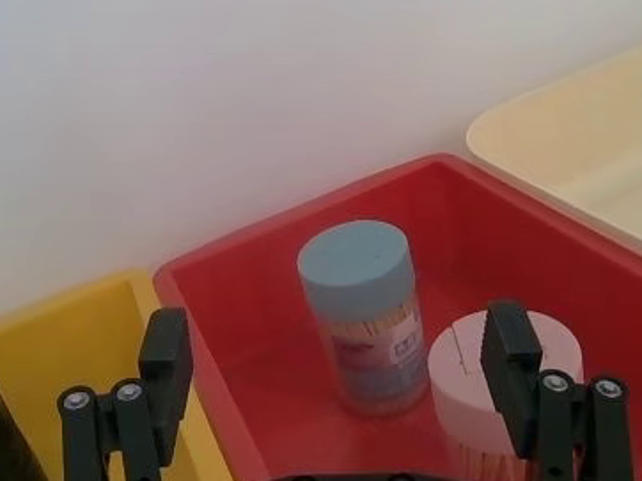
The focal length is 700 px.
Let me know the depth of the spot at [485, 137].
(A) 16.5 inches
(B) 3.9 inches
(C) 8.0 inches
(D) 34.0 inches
A
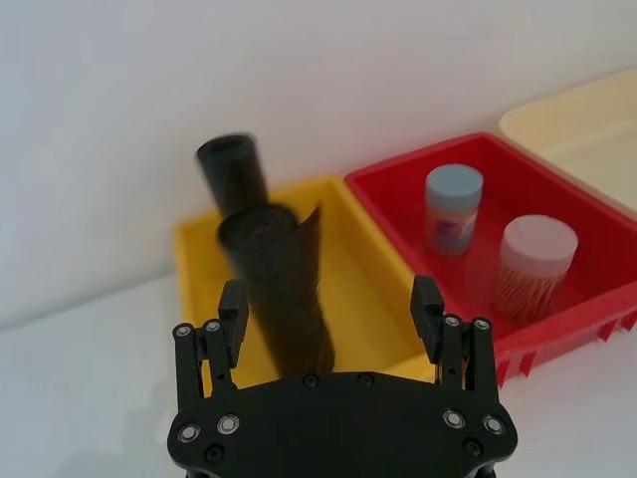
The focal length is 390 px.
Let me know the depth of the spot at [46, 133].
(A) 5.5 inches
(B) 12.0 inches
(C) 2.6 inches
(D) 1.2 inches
B
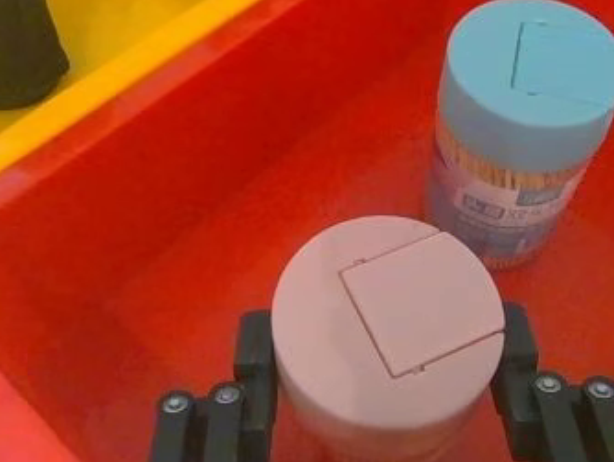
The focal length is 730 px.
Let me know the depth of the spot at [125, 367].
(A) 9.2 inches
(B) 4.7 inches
A
